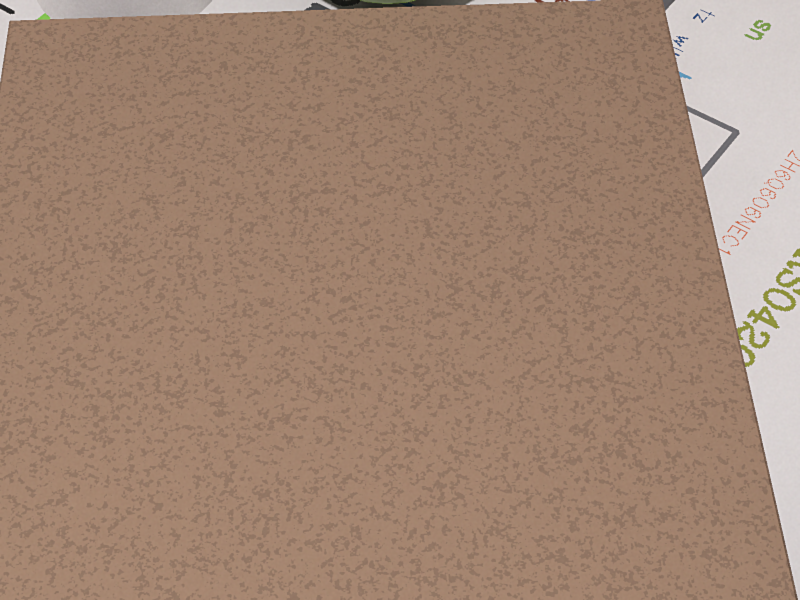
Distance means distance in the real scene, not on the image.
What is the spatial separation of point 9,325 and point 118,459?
0.185 ft

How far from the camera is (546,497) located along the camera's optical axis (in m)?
0.417

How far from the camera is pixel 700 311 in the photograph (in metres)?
0.455

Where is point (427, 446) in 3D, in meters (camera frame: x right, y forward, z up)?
(0.007, 0.427, -0.038)

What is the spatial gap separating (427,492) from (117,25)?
203mm

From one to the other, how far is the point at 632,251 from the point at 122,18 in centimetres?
18.6

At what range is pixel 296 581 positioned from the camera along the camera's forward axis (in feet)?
1.318

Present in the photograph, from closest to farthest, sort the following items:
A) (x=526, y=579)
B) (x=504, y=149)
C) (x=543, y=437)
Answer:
(x=526, y=579) < (x=543, y=437) < (x=504, y=149)

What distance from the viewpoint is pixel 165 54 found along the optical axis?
52.1 centimetres

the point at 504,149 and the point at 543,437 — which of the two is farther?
the point at 504,149

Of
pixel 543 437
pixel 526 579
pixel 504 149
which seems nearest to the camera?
pixel 526 579

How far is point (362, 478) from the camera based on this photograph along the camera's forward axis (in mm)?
420

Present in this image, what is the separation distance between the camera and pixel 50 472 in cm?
42.2

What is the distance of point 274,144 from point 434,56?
2.47 inches

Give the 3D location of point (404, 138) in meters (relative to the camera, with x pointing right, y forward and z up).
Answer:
(0.001, 0.497, 0.049)

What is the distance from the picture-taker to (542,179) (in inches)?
19.14

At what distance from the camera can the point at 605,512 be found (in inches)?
16.30

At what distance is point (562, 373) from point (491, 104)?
105 mm

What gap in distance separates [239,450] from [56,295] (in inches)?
2.98

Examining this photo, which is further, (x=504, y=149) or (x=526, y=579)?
(x=504, y=149)

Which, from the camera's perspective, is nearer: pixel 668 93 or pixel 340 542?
pixel 340 542

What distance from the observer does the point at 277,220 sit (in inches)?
18.75

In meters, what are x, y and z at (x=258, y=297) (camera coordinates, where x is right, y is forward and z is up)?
(-0.040, 0.458, 0.001)
